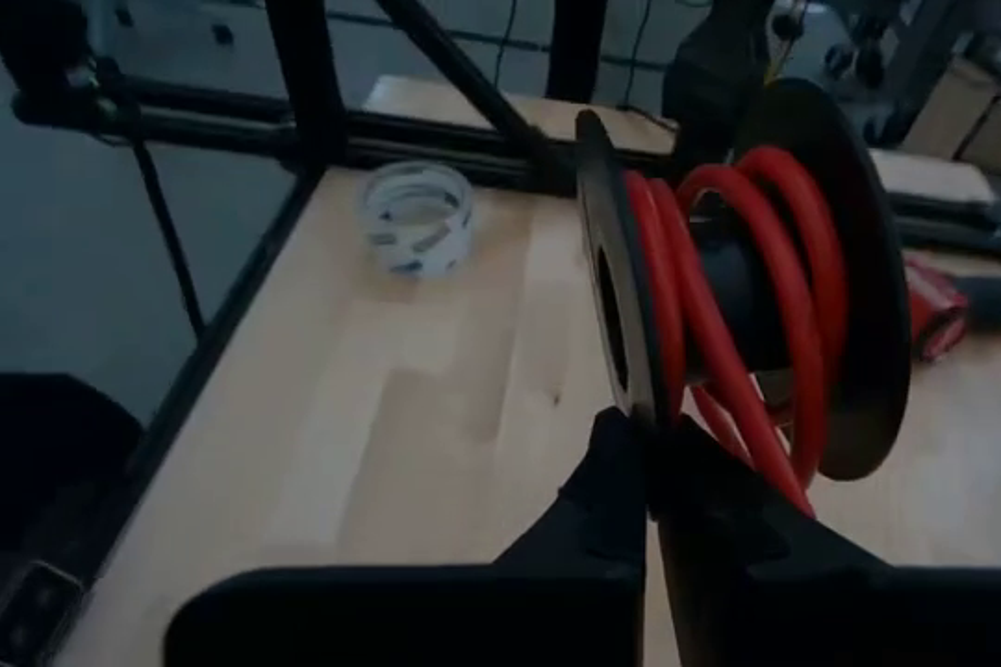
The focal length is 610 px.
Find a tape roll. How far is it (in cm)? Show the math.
Pixel: (419, 195)
Edges: (364, 219), (473, 219)
Span in pixels = 473 - 364 = 109 px
True span ≈ 8.7 cm
Distance from the camera = focal length · true span / span in pixels = 610 · 8.7 / 109 = 48.7 cm
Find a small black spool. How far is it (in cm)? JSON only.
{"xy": [798, 121], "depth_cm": 10.1}
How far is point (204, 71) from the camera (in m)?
2.015
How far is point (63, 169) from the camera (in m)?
1.619
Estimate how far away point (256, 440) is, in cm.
39.4
